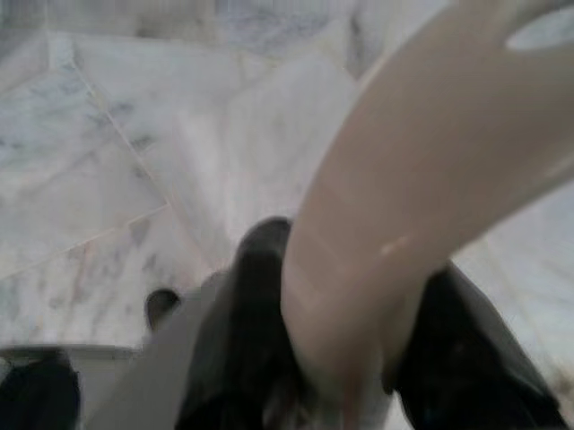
- Judging from the image, how far is the point at (x=65, y=329) from the point at (x=177, y=234)? Give it in centimetres.
- 27.6 cm
- Judging from the image, how far is the point at (x=491, y=98) from the point at (x=226, y=21)? Give it in centimetres.
- 66.9 cm
- Judging from the image, how far is the point at (x=161, y=250) from the point at (x=279, y=17)? Give it in centimetres.
- 45.7 cm
- What's the depth of the point at (x=177, y=234) in this frame? Give it in centimetres.
- 64.2 cm
- Let me know the depth of the point at (x=491, y=98). Give it in centimetres.
- 6.3 cm
- camera to the point at (x=226, y=21) distance pls
Give it in centimetres.
- 63.8 cm
